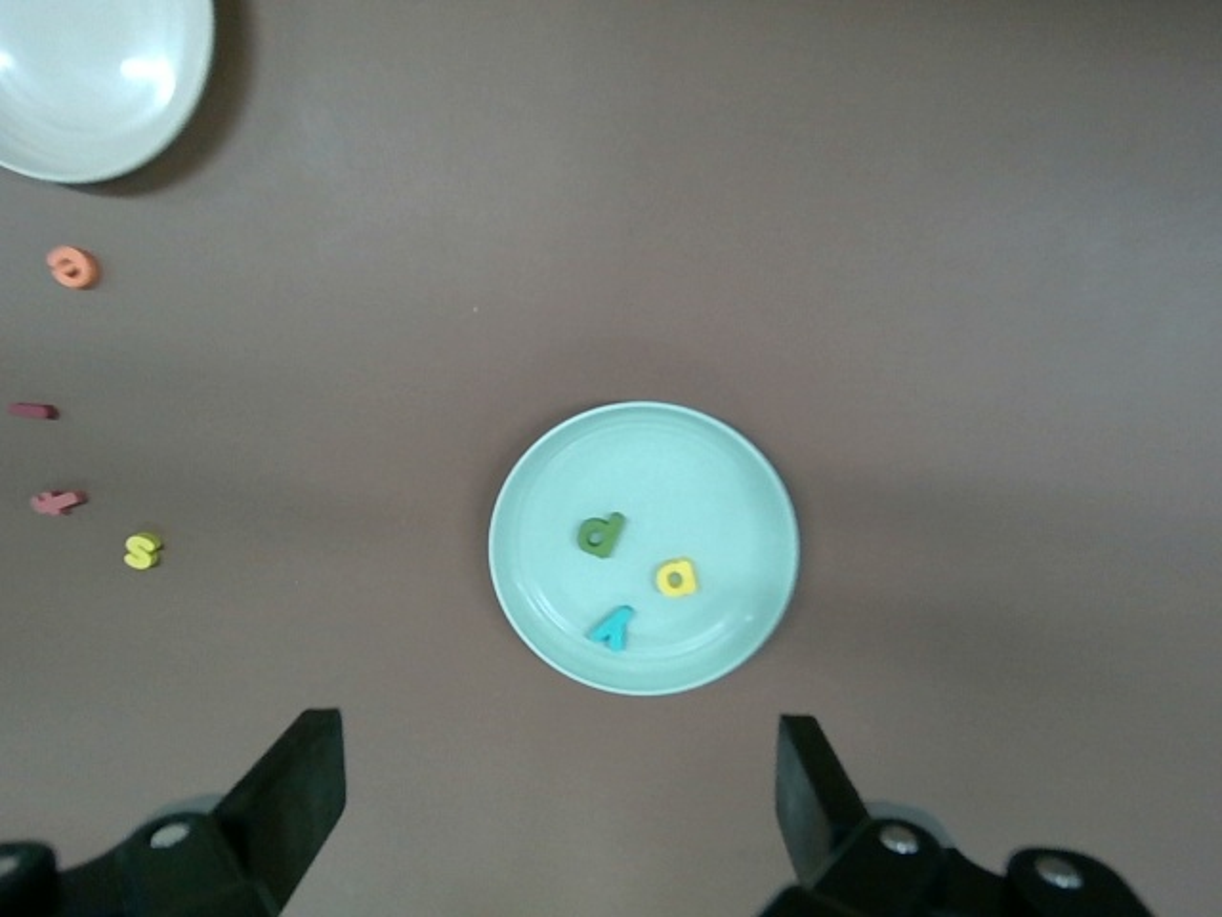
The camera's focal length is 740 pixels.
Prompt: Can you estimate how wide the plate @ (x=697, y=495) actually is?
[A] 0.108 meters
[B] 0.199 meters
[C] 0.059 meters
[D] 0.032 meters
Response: B

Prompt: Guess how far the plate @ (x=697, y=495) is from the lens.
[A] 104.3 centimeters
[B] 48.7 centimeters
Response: B

